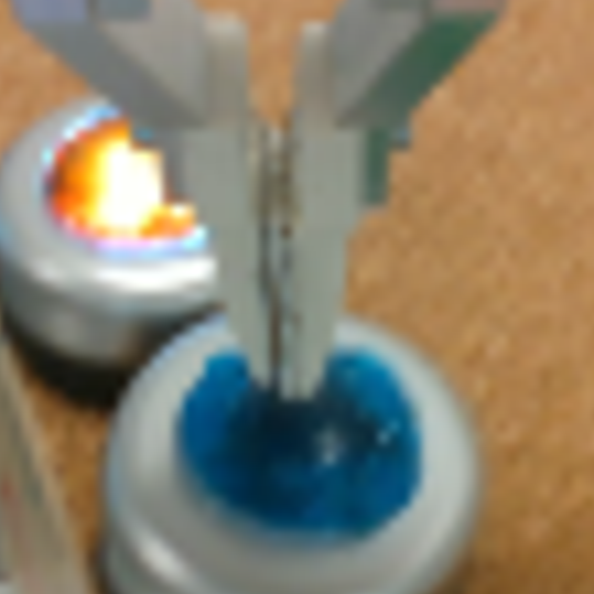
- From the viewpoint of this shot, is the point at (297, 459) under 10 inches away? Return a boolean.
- True
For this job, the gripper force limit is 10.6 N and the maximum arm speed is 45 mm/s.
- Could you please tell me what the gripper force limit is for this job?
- The gripper force limit is 10.6 N.
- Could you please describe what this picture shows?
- A gripper with two pale grey fingers is held over a whitish round object with a blue centre, with a silvery round object with a bright orange glowing centre behind it on a brown surface.
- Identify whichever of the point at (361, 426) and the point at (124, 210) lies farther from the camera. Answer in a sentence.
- Comparing the point at (124, 210) and the point at (361, 426), the more distant object is the point at (124, 210).
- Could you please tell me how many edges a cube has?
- Twelve edges
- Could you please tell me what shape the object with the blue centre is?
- It is round.
